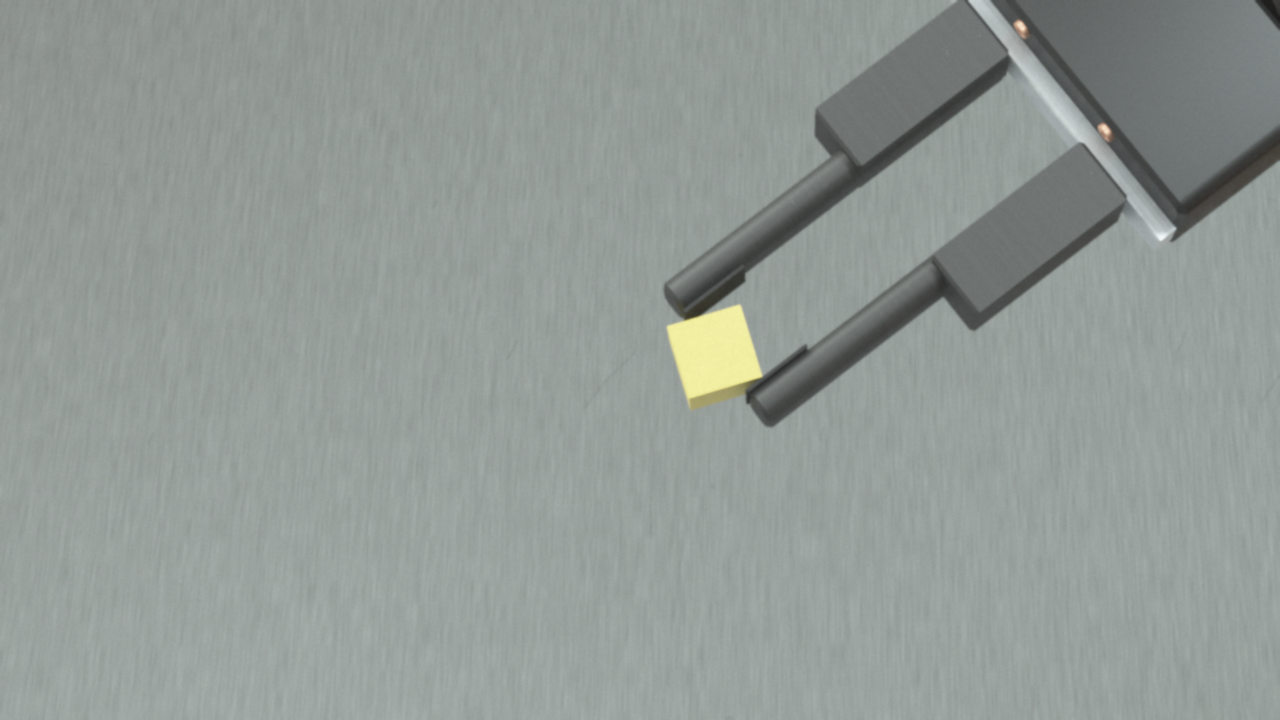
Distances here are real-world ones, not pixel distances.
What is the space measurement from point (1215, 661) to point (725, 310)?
3.651ft

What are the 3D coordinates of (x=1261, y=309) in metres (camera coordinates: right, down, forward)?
(0.351, -0.029, 2.152)

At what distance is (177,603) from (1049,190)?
1191 millimetres

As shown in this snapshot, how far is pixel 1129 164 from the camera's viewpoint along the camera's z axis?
96.5cm

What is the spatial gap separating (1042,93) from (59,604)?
1.210 m

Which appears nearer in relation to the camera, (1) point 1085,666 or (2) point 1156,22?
(2) point 1156,22

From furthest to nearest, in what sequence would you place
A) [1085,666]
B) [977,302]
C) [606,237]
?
1. [606,237]
2. [1085,666]
3. [977,302]

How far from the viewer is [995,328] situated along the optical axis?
2.156 m

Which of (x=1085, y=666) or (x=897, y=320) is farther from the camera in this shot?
(x=1085, y=666)

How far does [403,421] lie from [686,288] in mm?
1190

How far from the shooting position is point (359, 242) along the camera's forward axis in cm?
221.8

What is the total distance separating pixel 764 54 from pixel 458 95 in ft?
0.606

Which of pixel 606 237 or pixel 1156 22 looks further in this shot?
pixel 606 237

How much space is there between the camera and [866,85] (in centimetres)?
96.8

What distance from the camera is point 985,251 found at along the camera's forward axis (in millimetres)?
959

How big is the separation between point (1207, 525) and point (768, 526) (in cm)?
23.9

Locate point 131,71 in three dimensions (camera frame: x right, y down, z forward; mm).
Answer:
(-307, -174, 2303)

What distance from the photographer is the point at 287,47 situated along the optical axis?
7.565ft

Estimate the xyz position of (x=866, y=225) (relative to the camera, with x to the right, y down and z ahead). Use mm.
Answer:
(131, -78, 2203)

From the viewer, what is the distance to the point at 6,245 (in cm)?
223.3

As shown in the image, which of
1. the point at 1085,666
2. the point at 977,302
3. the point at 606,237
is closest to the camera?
the point at 977,302

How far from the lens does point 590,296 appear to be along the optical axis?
2.186 metres

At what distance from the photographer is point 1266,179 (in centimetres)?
220.4
